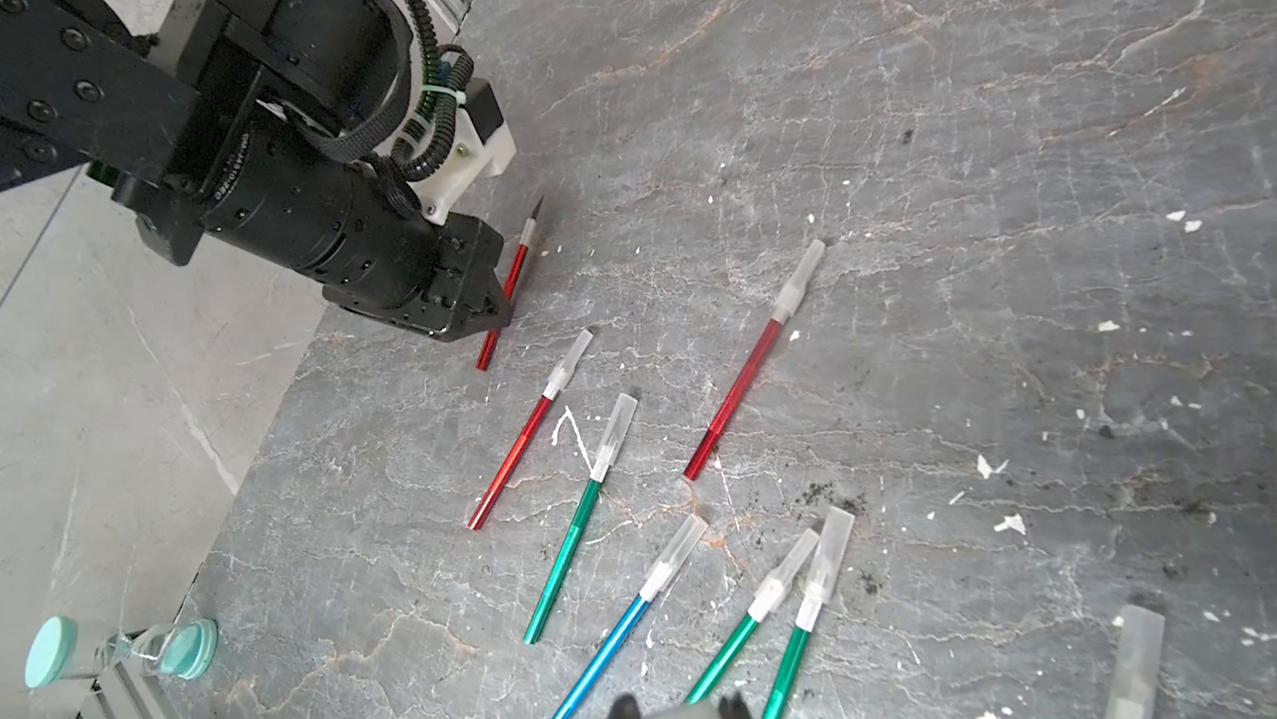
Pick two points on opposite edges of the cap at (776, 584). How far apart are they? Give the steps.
Real size ~ 4.7 cm
Edges: (755, 620), (810, 528)
Size in the image = sqrt((810 - 755)**2 + (620 - 528)**2) = 107 px
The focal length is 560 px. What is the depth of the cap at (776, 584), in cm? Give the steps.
Distance = focal length * real size / size in the image = 560 * 4.7 / 107 = 24.6 cm
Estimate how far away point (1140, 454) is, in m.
0.220
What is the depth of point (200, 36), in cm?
20.4
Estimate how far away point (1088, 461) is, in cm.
22.7
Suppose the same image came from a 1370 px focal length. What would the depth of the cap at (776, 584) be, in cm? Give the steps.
Distance = focal length * real size / size in the image = 1370 * 4.7 / 107 = 60.2 cm
